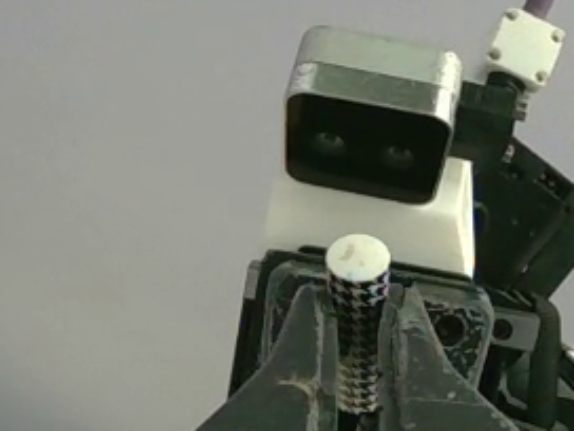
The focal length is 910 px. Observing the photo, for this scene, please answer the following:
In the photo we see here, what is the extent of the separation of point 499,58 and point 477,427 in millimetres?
167

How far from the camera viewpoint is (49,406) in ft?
2.61

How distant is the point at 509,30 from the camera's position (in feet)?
0.79

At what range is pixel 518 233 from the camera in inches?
12.23

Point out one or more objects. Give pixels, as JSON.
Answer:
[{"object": "short black-and-white houndstooth pen cap", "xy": [359, 307]}]

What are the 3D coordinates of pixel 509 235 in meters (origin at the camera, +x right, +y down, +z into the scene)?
(0.077, 0.007, 0.311)

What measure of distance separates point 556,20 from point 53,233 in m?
0.43

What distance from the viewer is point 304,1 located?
0.69m

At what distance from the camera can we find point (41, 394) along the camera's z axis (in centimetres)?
79.3

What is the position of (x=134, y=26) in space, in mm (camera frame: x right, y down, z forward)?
(-116, -146, 709)

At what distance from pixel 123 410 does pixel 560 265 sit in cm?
53.7

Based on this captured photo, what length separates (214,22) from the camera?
2.307 feet

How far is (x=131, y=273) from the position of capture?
76.0cm

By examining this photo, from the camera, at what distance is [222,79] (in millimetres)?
713
